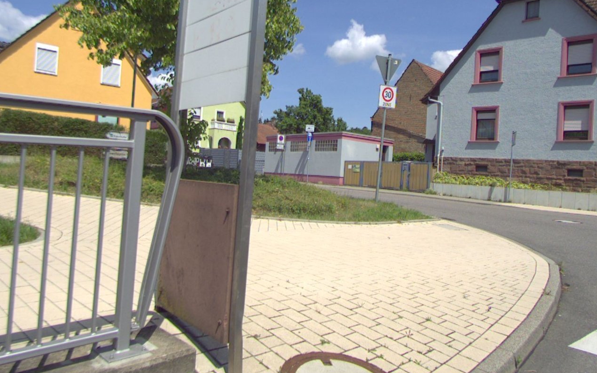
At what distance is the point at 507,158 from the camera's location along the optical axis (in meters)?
22.9

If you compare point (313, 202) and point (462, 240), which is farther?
point (313, 202)

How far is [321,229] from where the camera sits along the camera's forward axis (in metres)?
8.55

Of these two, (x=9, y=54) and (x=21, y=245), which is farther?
(x=9, y=54)

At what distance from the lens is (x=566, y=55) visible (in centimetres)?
2121

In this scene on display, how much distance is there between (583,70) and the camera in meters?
21.0

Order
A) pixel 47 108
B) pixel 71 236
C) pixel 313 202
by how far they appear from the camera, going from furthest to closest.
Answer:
pixel 313 202
pixel 71 236
pixel 47 108

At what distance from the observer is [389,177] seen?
27.1m

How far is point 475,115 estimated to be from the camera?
24869 mm

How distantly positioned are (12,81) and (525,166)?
26268 mm

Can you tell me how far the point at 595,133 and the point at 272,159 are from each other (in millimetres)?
21097

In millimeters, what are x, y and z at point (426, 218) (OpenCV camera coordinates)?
(3098, 747, 11524)

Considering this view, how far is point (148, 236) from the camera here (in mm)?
6313

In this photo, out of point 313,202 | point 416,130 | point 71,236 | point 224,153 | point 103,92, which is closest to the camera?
point 71,236

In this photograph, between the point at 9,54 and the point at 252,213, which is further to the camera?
the point at 9,54

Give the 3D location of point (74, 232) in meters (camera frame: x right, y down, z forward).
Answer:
(-3.04, 0.60, 6.29)

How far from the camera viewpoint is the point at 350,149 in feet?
98.7

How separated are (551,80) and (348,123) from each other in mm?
40994

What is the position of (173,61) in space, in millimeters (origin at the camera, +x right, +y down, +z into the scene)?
(-2502, -2417, 9206)

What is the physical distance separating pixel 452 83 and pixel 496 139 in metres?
3.78

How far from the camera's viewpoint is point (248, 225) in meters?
8.20

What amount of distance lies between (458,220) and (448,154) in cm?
1381

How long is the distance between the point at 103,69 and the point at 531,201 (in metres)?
23.8
